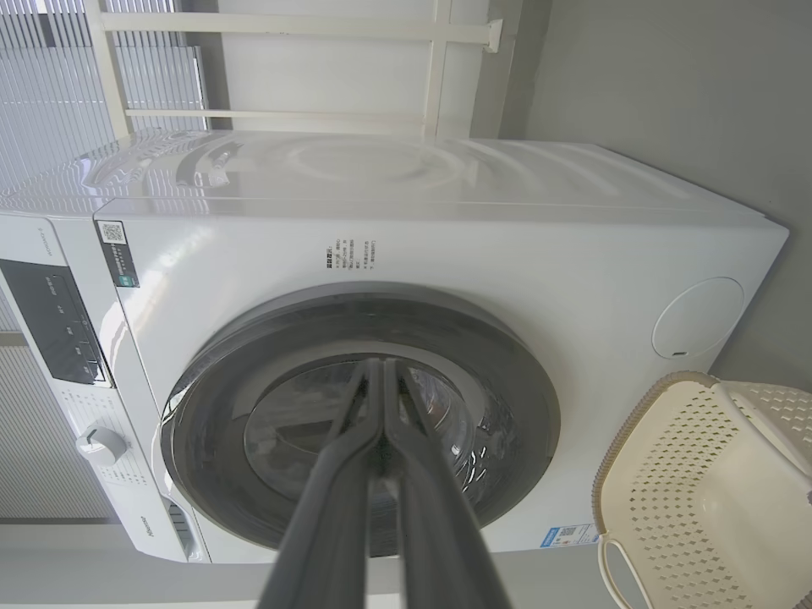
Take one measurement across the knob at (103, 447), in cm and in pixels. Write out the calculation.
Actual span: about 5.3 cm
Edge pixels: (84, 432), (118, 459)
Apparent span = sqrt((118 - 84)^2 + (459 - 432)^2) = 43 px
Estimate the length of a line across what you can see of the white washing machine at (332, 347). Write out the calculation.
Actual span: about 78.8 cm
Edge pixels: (31, 347), (721, 347)
Apparent span = 721 - 31 = 690 px
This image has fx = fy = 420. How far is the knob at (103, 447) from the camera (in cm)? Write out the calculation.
Distance = focal length * actual span / apparent span = 420 * 5.3 / 43 = 51.8 cm
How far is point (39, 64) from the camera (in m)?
1.106
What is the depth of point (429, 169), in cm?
55.9
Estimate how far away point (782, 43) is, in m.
0.428
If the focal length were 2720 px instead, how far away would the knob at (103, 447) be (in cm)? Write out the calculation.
Distance = focal length * actual span / apparent span = 2720 * 5.3 / 43 = 335.3 cm
